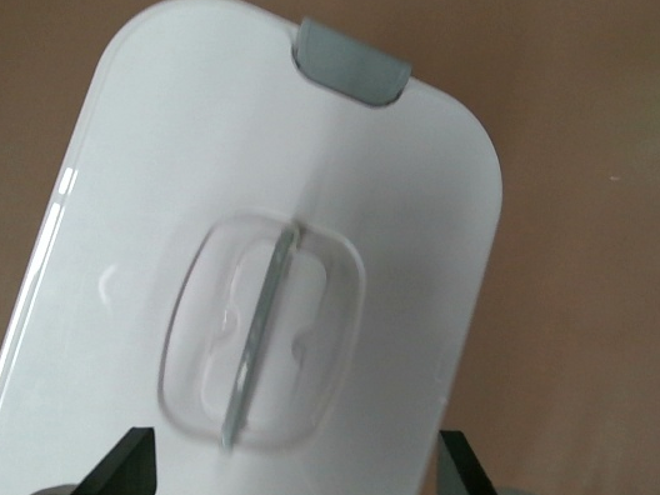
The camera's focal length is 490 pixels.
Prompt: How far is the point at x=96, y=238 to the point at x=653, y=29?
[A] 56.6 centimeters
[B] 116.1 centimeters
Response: A

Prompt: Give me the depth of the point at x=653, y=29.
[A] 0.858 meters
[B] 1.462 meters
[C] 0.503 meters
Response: C

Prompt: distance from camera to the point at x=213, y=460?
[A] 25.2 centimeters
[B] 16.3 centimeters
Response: A

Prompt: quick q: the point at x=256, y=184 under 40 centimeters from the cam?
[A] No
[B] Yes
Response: B

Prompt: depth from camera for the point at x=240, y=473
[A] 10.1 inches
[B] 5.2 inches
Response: A

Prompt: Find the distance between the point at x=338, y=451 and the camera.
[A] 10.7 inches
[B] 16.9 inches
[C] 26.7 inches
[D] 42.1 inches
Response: A

